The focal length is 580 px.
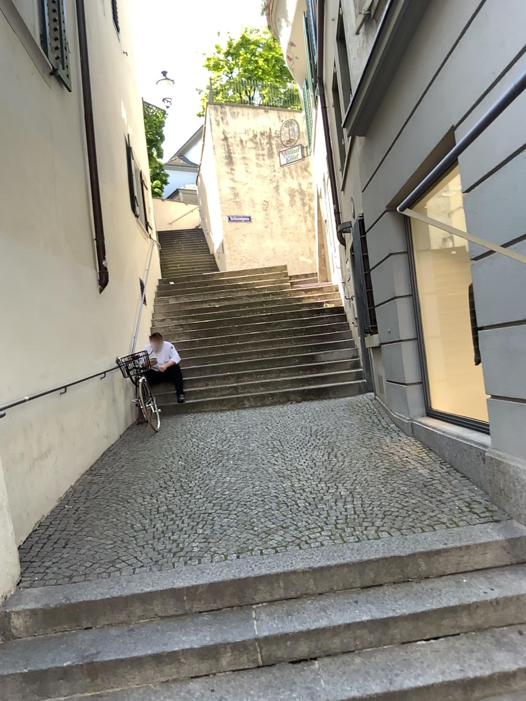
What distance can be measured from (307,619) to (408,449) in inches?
102

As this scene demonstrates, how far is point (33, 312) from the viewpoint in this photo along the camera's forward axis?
4359 millimetres

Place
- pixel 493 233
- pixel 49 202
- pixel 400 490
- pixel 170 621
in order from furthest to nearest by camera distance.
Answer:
pixel 49 202, pixel 400 490, pixel 493 233, pixel 170 621

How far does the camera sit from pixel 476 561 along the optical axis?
295 centimetres

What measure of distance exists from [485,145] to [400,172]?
1600 mm

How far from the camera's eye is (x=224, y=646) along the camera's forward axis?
2.56 meters

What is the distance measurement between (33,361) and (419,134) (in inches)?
125

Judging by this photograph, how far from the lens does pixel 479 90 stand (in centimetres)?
299

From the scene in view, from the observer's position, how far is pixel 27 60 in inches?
180

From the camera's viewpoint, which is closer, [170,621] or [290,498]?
[170,621]

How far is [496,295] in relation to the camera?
3.20m

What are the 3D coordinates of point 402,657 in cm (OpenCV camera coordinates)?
(59, 132, 250)

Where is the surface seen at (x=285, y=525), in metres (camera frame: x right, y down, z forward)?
(0.12, 1.05, 3.47)

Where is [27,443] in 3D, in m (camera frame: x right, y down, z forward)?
(-1.56, 0.63, 3.85)

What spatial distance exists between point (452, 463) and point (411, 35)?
3.00 meters

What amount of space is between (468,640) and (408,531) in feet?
2.24

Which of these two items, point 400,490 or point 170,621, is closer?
point 170,621

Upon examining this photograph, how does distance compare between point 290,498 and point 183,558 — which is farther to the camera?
point 290,498

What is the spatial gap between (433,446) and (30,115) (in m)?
4.10

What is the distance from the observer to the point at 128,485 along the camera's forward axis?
472 centimetres

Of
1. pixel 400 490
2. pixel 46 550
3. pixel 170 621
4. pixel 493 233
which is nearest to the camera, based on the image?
pixel 170 621

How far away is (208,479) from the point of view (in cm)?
466

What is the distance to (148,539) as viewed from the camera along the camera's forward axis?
137 inches
